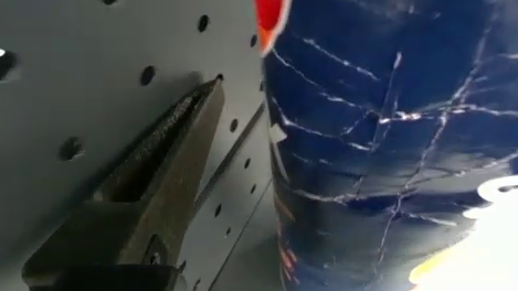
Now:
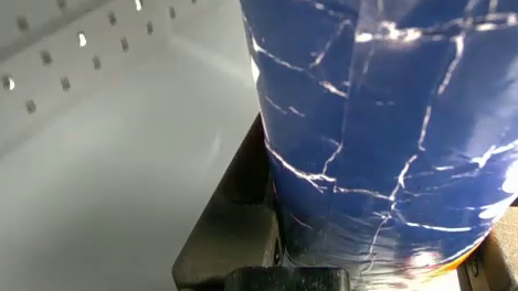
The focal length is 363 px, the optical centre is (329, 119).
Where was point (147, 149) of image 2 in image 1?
out of view
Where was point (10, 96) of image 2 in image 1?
out of view
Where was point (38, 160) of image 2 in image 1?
out of view
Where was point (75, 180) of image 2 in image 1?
out of view
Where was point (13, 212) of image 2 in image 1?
out of view
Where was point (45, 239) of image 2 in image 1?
out of view
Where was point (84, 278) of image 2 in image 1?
out of view
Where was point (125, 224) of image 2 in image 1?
out of view
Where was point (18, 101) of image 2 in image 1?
out of view
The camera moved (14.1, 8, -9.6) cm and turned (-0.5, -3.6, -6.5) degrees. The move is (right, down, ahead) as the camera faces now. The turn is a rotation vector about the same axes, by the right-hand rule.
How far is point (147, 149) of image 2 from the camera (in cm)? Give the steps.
Match in image 1: out of view, so can't triangulate
Estimated depth ≈ 22.4 cm
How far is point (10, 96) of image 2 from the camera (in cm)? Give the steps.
Match in image 1: out of view, so can't triangulate
Estimated depth ≈ 21.9 cm
